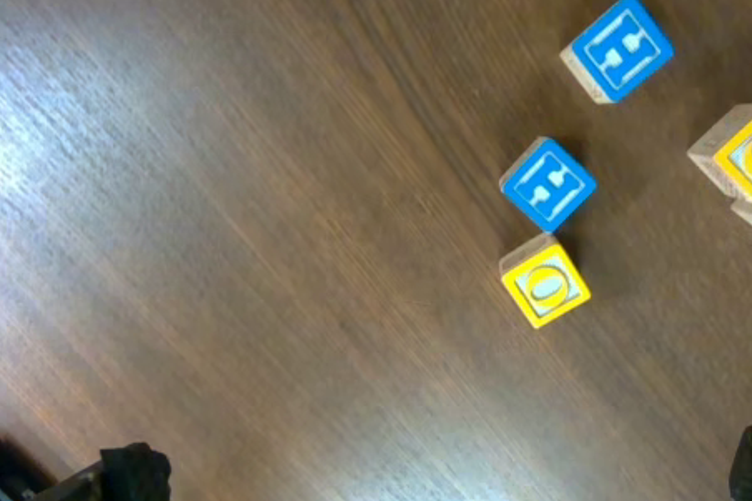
In the left-right direction, the yellow cube located at [541, 278] is displaced from the claw by 5 cm right.
In the pointing direction, the distance still to close between the jaws and the yellow cube located at [541, 278] is 15 cm.
